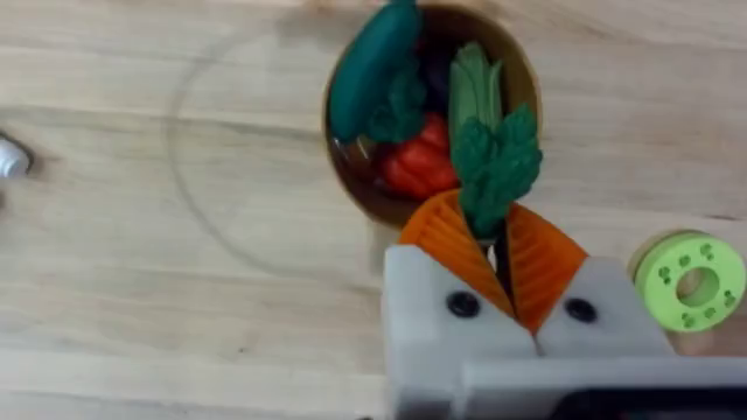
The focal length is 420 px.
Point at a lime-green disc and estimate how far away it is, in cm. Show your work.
Position in the image: (689, 254)
Opposite edges: (655, 245), (727, 317)
Size in the image = √((727 - 655)² + (317 - 245)²) = 102 px
True size ≈ 8.8 cm
Depth = focal length × true size / size in the image = 420 × 8.8 / 102 = 36.2 cm
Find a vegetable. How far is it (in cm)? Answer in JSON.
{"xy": [418, 174], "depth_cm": 28.7}
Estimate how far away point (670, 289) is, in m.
0.36
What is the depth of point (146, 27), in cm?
36.1
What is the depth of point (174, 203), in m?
0.37
